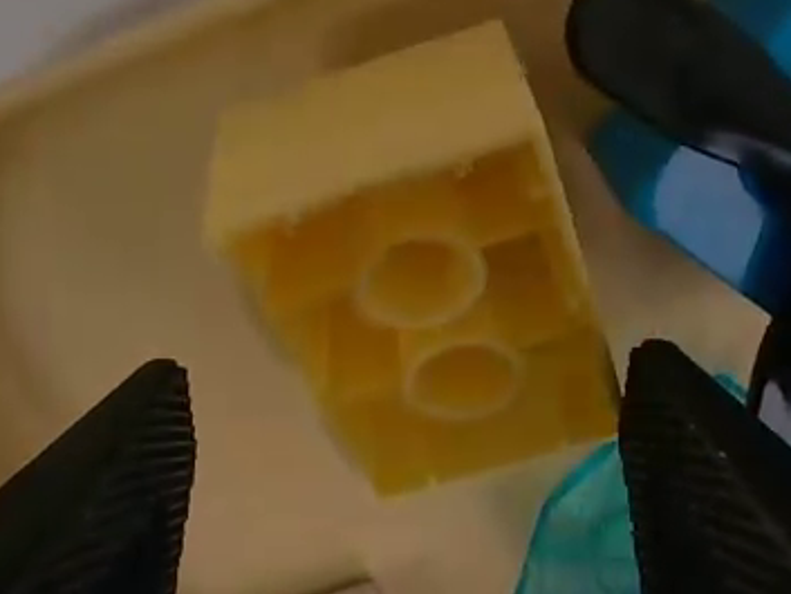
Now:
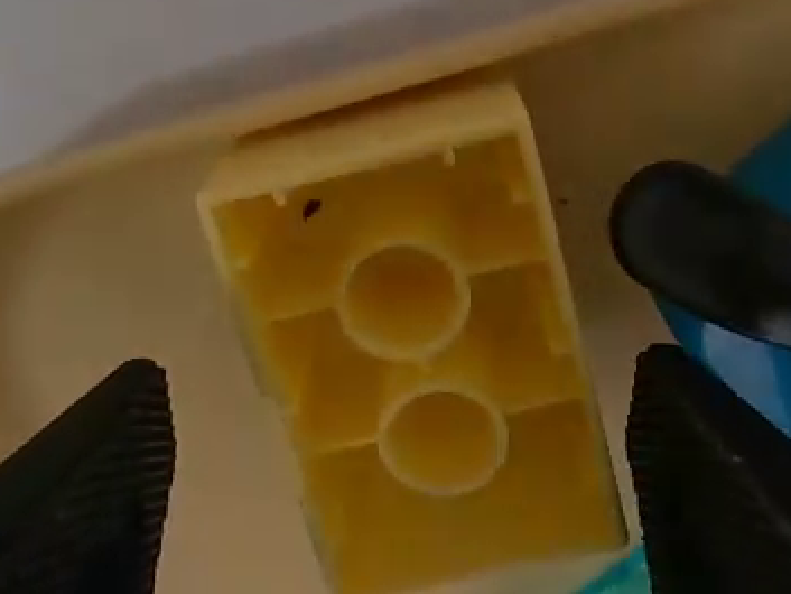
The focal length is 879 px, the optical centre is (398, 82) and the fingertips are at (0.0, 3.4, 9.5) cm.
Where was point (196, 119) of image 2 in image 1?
[167, 17]
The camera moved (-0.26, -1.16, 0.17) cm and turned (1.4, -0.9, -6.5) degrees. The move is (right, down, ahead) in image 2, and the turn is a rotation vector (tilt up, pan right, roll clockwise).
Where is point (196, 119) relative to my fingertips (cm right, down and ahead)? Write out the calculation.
Match in image 1: (167, 17)
Lens distortion: small
Corrected for the turn = (167, 17) rotated by (-1.4, 0.9, 6.5) degrees = (190, 14)
Disparity in y = 14 - 119 = -105 px
Pixels from centre = 14 - 82 = -68 px
Depth = (focal length × move down - pixels from centre × move ahead) / disparity = (879 × (-1.16) - (-68) × 0.17) / (-105) = (-1019.64 - (-11.56)) / (-105) = -1008.08 / (-105) = 9.6 cm
Right of the camera = (x - centre x) × depth / focal length = (196 - 398) × 9.6 / 879 = -2.2 cm
Down from the camera = (y - centre y) × depth / focal length = (119 - 82) × 9.6 / 879 = 0.4 cm
From the fingertips = (right, down, depth) - fingertips = (-2.2, 0.4, 9.6) - (0.0, 3.4, 9.5) = (-2.2, -3.0, 0.1) cm
Between the fingers? no
